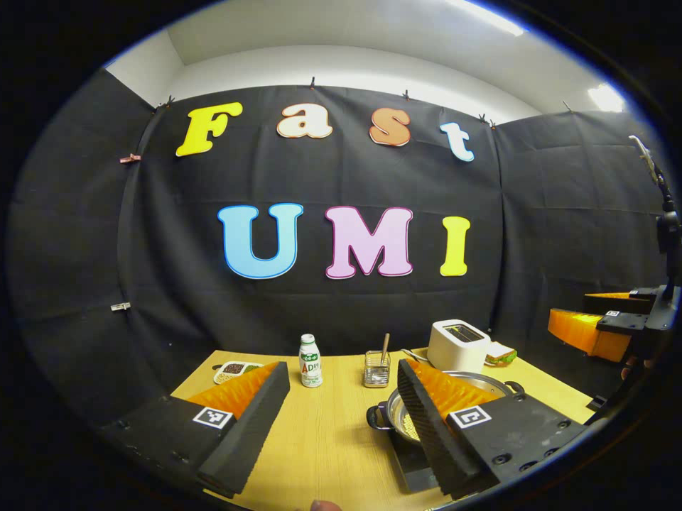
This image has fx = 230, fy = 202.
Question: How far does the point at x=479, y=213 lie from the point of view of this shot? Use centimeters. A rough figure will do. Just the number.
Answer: 94

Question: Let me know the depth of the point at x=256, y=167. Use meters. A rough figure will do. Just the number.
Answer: 0.82

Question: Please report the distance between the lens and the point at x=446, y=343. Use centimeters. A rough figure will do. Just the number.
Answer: 57

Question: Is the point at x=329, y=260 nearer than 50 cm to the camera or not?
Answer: No

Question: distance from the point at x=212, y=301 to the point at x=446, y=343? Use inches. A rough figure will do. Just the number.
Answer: 34

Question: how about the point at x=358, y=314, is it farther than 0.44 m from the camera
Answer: Yes

